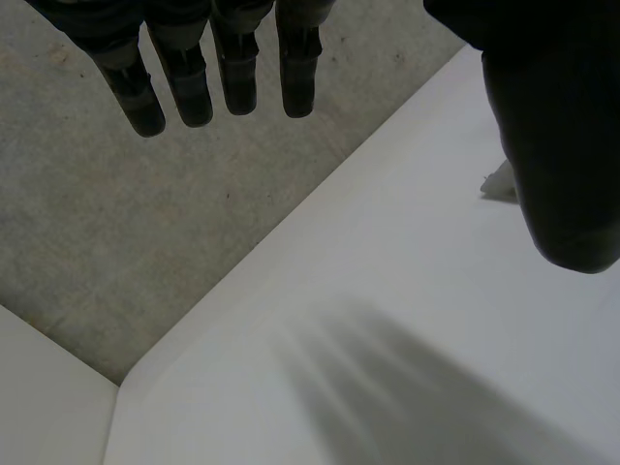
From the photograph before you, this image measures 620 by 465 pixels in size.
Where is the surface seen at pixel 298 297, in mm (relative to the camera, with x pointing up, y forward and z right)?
(-69, 424, -13)

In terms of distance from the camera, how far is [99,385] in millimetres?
591

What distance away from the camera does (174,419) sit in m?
0.409

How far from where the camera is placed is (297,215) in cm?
66.3

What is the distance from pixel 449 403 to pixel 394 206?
0.833ft

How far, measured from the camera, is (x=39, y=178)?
0.560 m

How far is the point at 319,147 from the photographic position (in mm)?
706

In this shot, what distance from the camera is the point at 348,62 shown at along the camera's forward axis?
2.291ft

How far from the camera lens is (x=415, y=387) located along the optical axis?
0.788 ft

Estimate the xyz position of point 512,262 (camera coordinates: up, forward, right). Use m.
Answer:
(-0.018, 0.259, 0.138)

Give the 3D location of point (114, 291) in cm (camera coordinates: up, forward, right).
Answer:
(-9.1, 62.3, -32.3)

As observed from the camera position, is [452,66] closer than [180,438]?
No

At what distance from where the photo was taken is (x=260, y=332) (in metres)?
0.426

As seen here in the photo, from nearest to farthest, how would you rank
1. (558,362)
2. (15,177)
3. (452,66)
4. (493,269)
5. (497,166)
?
(558,362)
(493,269)
(497,166)
(15,177)
(452,66)

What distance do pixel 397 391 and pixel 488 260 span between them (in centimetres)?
11.5

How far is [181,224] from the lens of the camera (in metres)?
0.643

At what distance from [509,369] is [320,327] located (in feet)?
0.583

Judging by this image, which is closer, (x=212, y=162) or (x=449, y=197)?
(x=449, y=197)

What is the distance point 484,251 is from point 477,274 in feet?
0.076

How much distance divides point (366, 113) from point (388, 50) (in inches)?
5.01

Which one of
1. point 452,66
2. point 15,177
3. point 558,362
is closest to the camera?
point 558,362

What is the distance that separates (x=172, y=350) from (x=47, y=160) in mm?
339

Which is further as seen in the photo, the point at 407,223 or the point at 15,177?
the point at 15,177
